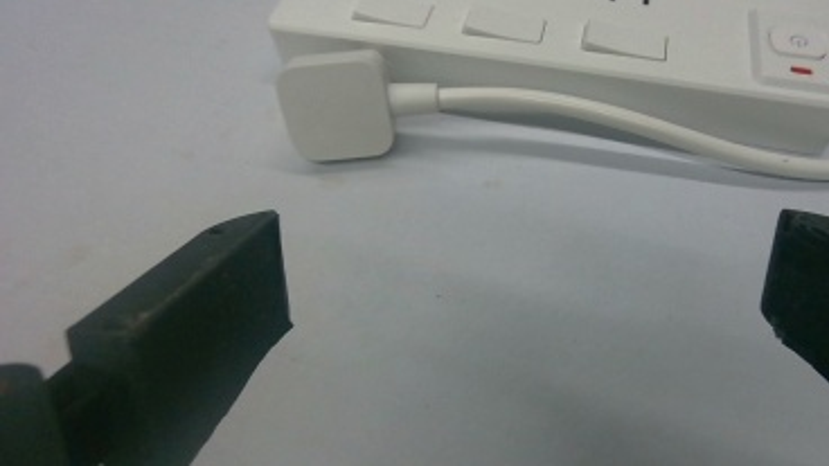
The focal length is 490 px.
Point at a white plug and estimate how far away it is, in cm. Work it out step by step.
Pixel: (336, 102)
Opposite edges: (282, 113), (389, 99)
Apparent size = √((389 − 282)² + (113 − 99)²) = 108 px
Real size ≈ 3.7 cm
Distance from the camera = focal length × real size / apparent size = 490 × 3.7 / 108 = 16.8 cm
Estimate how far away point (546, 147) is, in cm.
18.2
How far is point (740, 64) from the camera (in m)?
0.17
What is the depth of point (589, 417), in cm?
13.3
